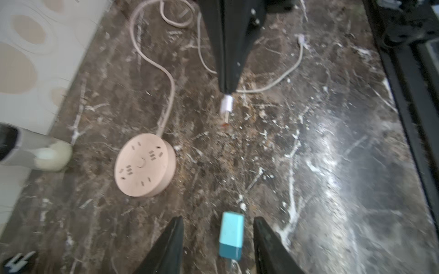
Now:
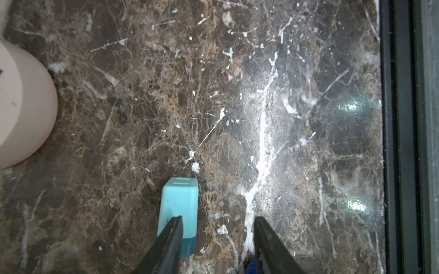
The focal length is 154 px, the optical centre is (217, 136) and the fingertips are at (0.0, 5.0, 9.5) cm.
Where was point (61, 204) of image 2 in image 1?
[170, 220]
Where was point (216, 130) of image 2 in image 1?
[257, 182]
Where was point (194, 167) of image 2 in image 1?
[242, 206]
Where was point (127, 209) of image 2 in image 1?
[202, 229]
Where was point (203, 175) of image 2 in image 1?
[248, 213]
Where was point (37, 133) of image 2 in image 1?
[167, 180]
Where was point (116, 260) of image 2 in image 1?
[193, 263]
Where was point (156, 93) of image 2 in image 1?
[221, 159]
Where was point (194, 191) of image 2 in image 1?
[240, 217]
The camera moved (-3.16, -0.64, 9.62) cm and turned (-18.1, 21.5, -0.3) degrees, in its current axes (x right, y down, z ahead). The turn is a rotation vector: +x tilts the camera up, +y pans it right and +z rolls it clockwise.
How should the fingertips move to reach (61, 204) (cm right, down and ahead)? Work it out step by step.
Match in image 1: (170, 220)
Lens distortion: small
With the camera's turn undone = (170, 220) rotated by (18.1, -21.5, 0.3) degrees = (106, 174)
Parallax in x = 106 - 61 = 45 px
Pixels from centre = 106 - 217 = -111 px
Depth = (focal length * move right - pixels from centre * move ahead) / parallax = (154 * (-3.16) - (-111) * 9.62) / 45 = (-486.64 - (-1067.82)) / 45 = 581.18 / 45 = 12.9 cm
Right of the camera ~ -13.1 cm
Down from the camera ~ 5.5 cm
Offset = (right, down, depth) - fingertips = (-13.1, 5.5, 12.9) - (0.0, 5.0, 9.5) = (-13.1, 0.5, 3.4) cm
Between the fingers? no
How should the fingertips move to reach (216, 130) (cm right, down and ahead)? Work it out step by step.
Match in image 1: (257, 182)
Lens distortion: small
With the camera's turn undone = (257, 182) rotated by (18.1, -21.5, 0.3) degrees = (197, 131)
Parallax in x = 197 - 216 = -19 px
Pixels from centre = 197 - 217 = -20 px
Depth = (focal length * move right - pixels from centre * move ahead) / parallax = (154 * (-3.16) - (-20) * 9.62) / (-19) = (-486.64 - (-192.4)) / (-19) = -294.24 / (-19) = 15.5 cm
Right of the camera = (x - centre x) * depth / focal length = (216 - 217) * 15.5 / 154 = -0.1 cm
Down from the camera = (y - centre y) * depth / focal length = (130 - 136) * 15.5 / 154 = -0.6 cm
Offset = (right, down, depth) - fingertips = (-0.1, -0.6, 15.5) - (0.0, 5.0, 9.5) = (-0.1, -5.6, 6.0) cm
Between the fingers? no
